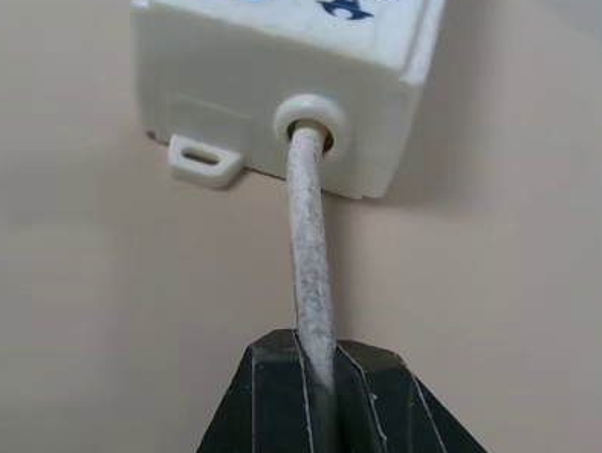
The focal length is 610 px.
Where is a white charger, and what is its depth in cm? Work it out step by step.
Position in the image: (268, 29)
Opposite edges: (136, 64), (430, 64)
Size in pixels = 430 - 136 = 294 px
True size: about 6.2 cm
Depth = focal length * true size / size in pixels = 610 * 6.2 / 294 = 12.9 cm
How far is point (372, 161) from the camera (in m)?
0.134
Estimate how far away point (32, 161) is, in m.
0.141
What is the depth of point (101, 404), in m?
0.111
